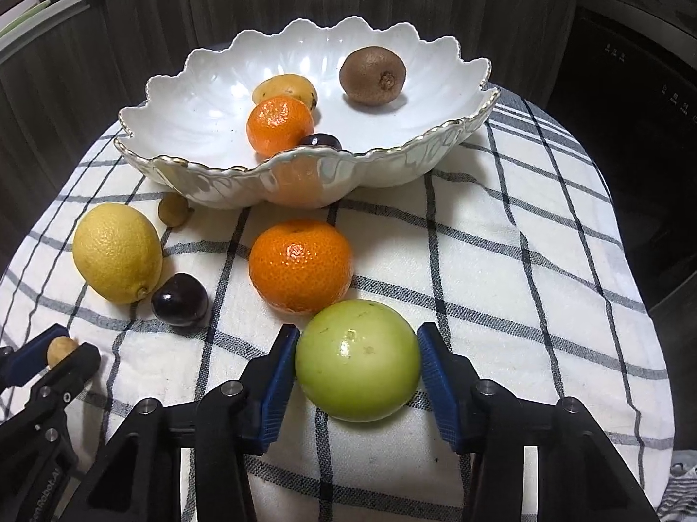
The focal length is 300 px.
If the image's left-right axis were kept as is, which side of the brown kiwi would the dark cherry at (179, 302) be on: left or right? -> left
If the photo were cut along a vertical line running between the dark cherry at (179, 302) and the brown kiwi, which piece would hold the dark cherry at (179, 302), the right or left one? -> left
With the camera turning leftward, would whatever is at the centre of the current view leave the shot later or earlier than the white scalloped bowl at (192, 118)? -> earlier
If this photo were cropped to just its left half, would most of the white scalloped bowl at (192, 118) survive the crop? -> yes
